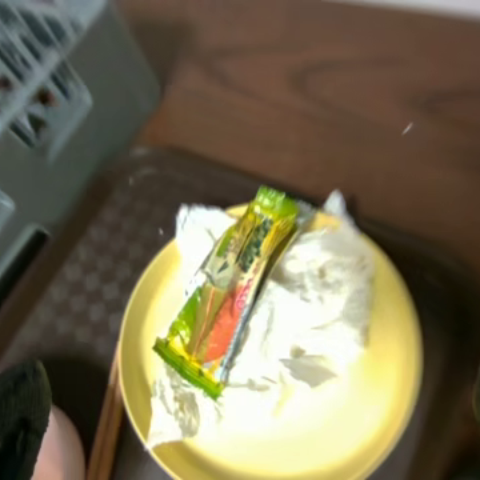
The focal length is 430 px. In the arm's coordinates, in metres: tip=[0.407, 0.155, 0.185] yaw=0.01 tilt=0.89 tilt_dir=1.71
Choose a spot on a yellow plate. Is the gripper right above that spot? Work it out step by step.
Yellow plate: at (330, 439)
Where the gripper would land: (300, 431)
Error right in the image ≈ 0.017 m
Error up in the image ≈ -0.004 m
Image right, in the arm's axes = (cos(yaw), sin(yaw)) = (cos(0.01), sin(0.01)) = (1.000, 0.010)
Image up, in the arm's axes = (-sin(yaw), cos(yaw)) = (-0.010, 1.000)
Move = error right · image right + error up · image up = 0.017 · (1.000, 0.010) + (-0.004) · (-0.010, 1.000) = (0.017, -0.004) m
Target = tip + move = (0.407, 0.155) + (0.017, -0.004) = (0.424, 0.151) m
Distance to move = √(0.017² + (-0.004)²) = 0.017 m
Lined up (within 0.02 m)? 0.017 < 0.02, so yes
